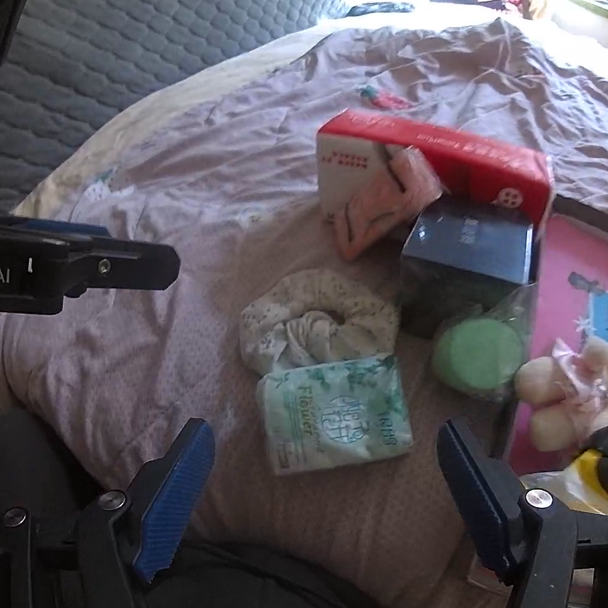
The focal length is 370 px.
> Sweeping the pink plush toy farther from the floral scrunchie: fingers go on which side of the pink plush toy, right or left, in the camera view?
(a) left
(b) right
(a) left
> If the box drawn around the green tissue pack is expanded until it covers the green round sponge too, which vertical edge of the box stays where it was, the right or left one?
(a) right
(b) left
(b) left
> After rotating the image 180 degrees, does the green tissue pack appear to the left of the pink plush toy?
(a) no
(b) yes
(a) no
> After a left-right mirror of this image, would the part of the dark box near x=464, y=262 sit in the right or left half?
(a) left
(b) right
(a) left
> Taking error as where the robot ended minus where it should be, in image x increasing rightward: if it should be at the green round sponge but ended at the floral scrunchie, is the error negative or positive?
(a) negative
(b) positive
(a) negative
